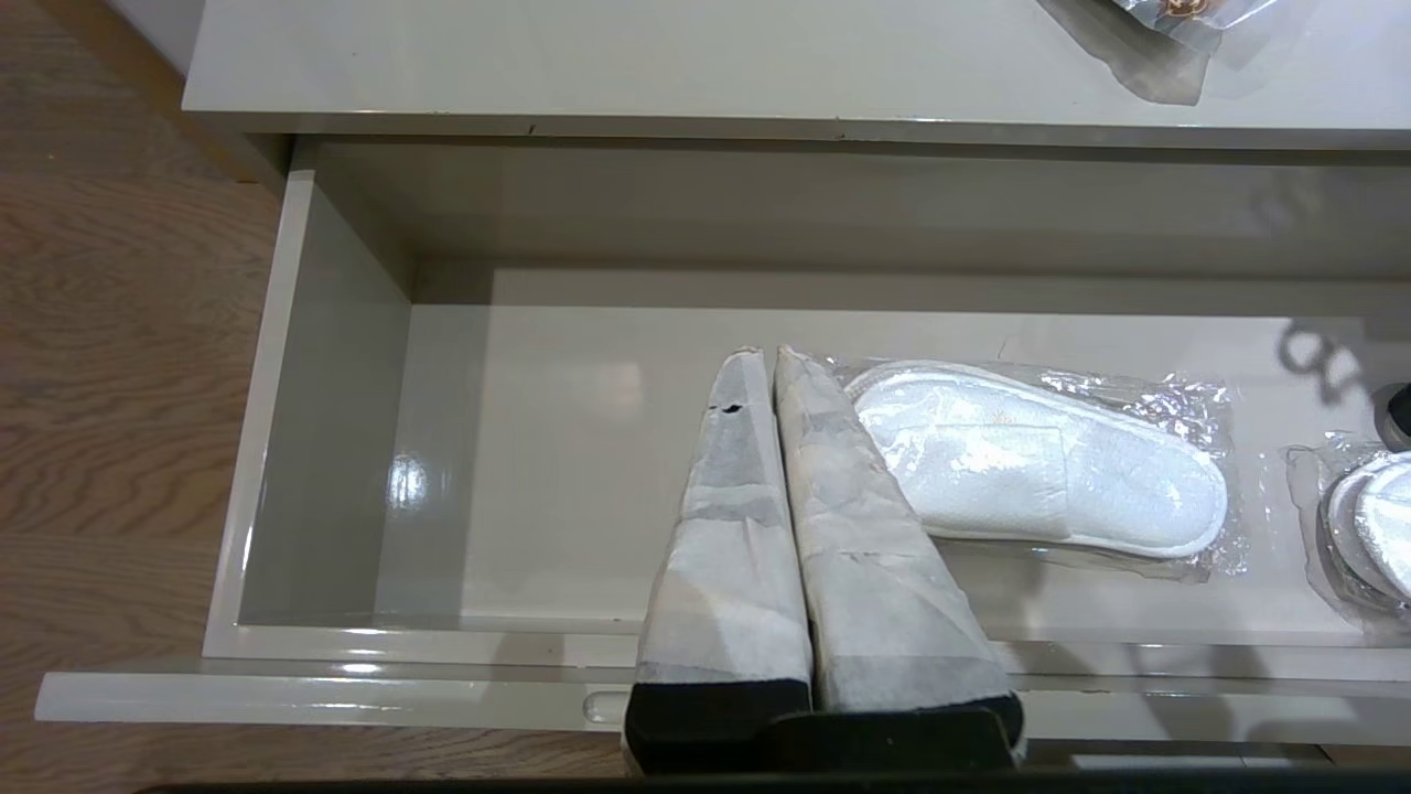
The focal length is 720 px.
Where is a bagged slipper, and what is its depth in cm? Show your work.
Location: (1035, 459)
Edges: (1025, 541), (1041, 387)
Size in the image = √((1041 - 1025)² + (541 - 387)²) = 155 px
Real size ≈ 11.0 cm
Depth = focal length × real size / size in the image = 720 × 11.0 / 155 = 51.1 cm
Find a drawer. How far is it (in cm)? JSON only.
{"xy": [529, 464], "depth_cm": 53.0}
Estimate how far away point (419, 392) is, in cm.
54.0
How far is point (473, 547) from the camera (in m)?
0.514
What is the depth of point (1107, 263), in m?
0.551
